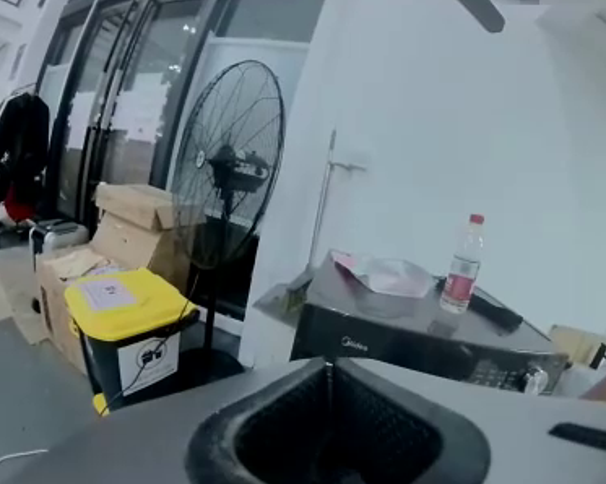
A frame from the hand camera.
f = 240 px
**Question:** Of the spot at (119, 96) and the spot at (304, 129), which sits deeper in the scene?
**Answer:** spot at (119, 96)

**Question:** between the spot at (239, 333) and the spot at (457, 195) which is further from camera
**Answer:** spot at (239, 333)

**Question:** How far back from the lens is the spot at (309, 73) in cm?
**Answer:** 103.4

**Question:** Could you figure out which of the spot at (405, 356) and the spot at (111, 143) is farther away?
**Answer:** spot at (111, 143)

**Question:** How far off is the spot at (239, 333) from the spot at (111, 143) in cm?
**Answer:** 183.7

